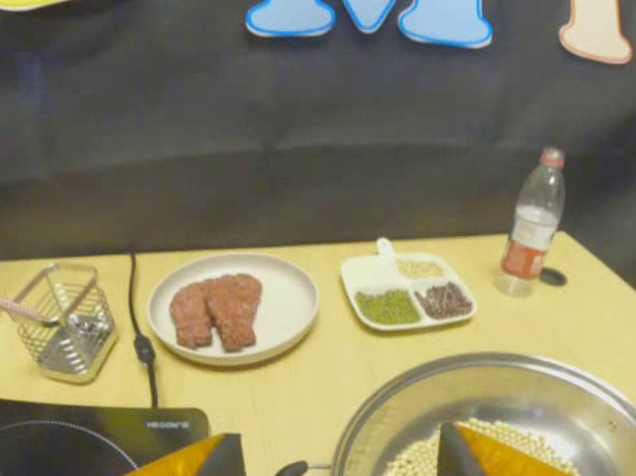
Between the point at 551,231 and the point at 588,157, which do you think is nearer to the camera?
the point at 551,231

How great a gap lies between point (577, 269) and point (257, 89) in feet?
1.95

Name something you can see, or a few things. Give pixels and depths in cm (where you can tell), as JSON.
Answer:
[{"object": "steel pot", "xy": [502, 391], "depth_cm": 31.3}, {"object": "black induction cooktop", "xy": [31, 459]}, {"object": "wire basket", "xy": [67, 318]}, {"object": "water bottle", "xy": [533, 224]}, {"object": "black cord", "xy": [140, 342]}]

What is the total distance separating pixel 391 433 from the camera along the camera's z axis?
0.29 meters

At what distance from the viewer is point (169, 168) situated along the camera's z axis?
60.4cm

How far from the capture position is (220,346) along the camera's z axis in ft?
1.48

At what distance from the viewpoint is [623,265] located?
0.84 metres

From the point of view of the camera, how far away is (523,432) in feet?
0.96

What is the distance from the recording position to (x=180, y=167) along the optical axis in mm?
607

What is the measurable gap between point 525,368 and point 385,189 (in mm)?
437

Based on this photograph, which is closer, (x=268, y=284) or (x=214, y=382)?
(x=214, y=382)

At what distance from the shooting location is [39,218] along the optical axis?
59.7 centimetres

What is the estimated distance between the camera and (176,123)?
0.57 metres

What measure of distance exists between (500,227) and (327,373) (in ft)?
1.73

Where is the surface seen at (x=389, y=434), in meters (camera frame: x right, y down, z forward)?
(0.054, 0.172, 0.285)

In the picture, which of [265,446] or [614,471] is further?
[265,446]

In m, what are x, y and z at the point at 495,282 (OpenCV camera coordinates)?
(0.254, 0.071, 0.556)

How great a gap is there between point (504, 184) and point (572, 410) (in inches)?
20.79
